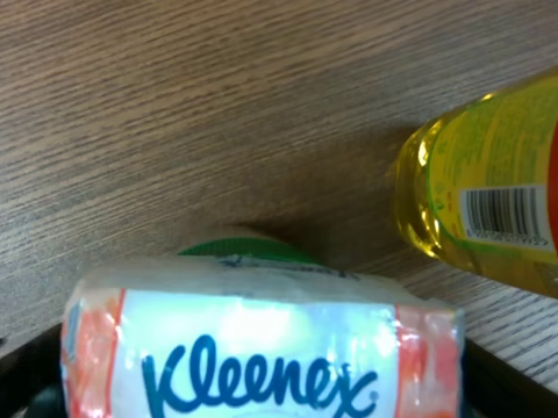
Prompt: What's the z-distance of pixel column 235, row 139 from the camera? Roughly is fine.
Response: 16 cm

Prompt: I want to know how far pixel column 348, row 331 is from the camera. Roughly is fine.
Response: 6 cm

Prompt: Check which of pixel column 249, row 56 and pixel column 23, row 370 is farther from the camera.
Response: pixel column 249, row 56

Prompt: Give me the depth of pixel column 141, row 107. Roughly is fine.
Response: 15 cm

